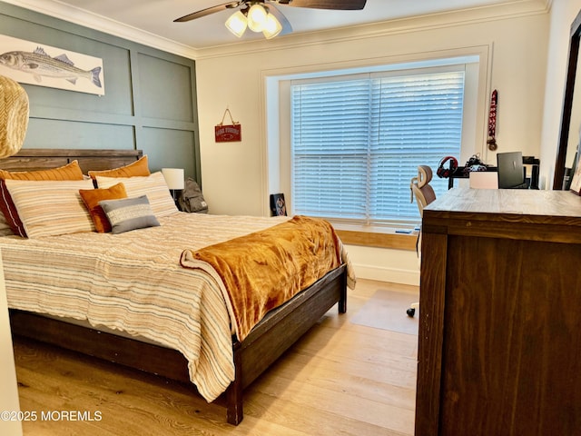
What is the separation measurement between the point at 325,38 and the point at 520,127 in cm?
198

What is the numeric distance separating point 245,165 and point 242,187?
0.84 feet

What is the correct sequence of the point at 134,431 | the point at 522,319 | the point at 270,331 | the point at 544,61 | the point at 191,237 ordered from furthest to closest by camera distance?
the point at 544,61
the point at 191,237
the point at 270,331
the point at 134,431
the point at 522,319

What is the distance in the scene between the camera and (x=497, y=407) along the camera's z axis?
2.63 feet

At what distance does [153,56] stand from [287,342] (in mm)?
3295

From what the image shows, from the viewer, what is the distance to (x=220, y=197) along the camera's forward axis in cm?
461

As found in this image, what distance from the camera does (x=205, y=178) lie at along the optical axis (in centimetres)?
466

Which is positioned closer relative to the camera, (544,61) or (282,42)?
(544,61)

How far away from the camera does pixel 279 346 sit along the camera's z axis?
218 cm

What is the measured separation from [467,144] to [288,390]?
274 cm

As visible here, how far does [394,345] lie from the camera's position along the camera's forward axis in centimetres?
257

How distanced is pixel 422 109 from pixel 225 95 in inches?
85.5

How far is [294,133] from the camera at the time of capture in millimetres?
4449

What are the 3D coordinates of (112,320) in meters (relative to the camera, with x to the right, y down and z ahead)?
(-0.89, 0.51, 1.90)

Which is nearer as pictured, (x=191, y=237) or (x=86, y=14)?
(x=191, y=237)

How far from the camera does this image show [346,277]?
3105 mm

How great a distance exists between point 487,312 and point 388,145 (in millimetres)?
3394

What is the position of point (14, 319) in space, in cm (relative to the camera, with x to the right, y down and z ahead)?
(-175, 64, 242)

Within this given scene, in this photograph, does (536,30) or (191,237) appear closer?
(191,237)

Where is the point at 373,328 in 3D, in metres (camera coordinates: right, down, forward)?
(0.62, 0.82, 2.83)

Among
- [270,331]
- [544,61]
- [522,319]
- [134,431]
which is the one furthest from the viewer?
[544,61]

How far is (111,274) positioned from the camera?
1933 millimetres

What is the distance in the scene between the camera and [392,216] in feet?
13.3
